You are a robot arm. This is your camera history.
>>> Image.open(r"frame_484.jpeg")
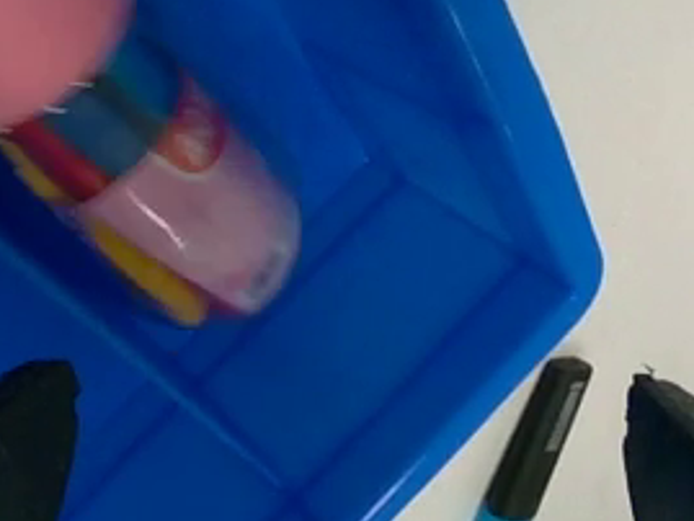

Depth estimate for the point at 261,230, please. 22 cm.
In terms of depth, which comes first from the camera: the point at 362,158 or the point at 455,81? The point at 455,81 is in front.
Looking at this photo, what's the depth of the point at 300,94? The camera is 26 cm from the point at 300,94.
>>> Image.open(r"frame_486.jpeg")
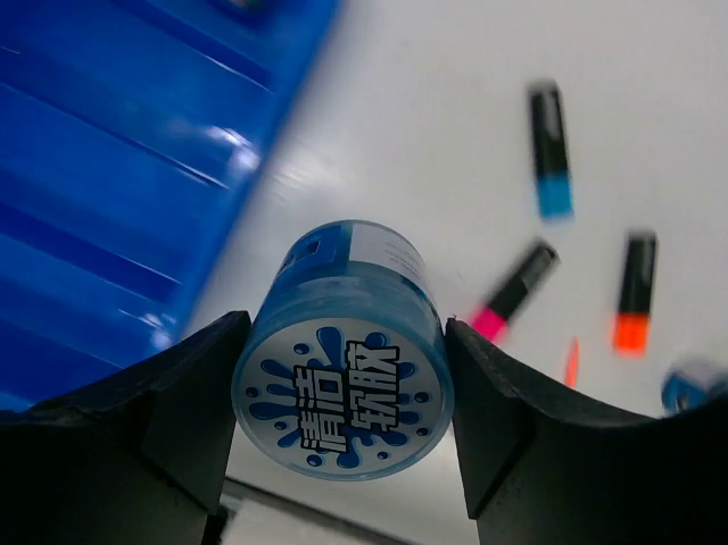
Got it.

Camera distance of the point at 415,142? I'd estimate 35 cm.
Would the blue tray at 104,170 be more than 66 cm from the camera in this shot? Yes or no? no
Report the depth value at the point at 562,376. Somewhere near 40 cm.
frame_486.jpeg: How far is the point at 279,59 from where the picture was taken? Looks like 32 cm.
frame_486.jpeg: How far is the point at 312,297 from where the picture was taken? The point at 312,297 sits about 12 cm away.
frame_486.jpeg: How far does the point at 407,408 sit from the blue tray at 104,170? About 30 cm, straight-line.
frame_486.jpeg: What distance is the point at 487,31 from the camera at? Approximately 34 cm.
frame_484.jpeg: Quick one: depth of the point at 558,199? About 22 cm from the camera.
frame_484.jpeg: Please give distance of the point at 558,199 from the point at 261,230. About 6 cm apart.
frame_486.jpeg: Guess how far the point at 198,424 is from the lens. It's roughly 10 cm from the lens.
